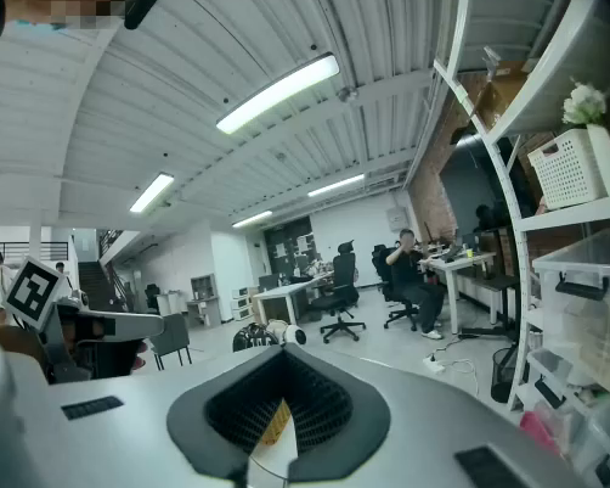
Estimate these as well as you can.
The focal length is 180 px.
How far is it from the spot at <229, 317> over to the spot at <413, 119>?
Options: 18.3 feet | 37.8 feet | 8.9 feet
18.3 feet
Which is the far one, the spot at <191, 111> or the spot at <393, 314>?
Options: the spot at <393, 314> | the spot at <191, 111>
the spot at <393, 314>
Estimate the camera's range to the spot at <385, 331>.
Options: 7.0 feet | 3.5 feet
7.0 feet
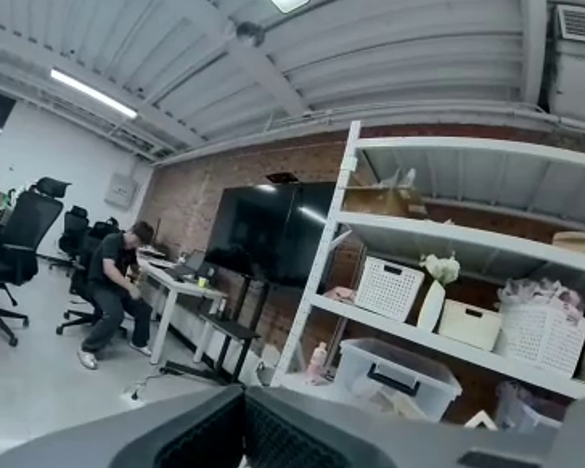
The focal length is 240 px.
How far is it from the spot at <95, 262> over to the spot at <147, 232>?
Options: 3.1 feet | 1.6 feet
1.6 feet
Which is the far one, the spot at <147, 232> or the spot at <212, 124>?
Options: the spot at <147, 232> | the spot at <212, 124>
the spot at <212, 124>
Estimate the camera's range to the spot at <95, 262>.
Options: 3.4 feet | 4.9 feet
4.9 feet
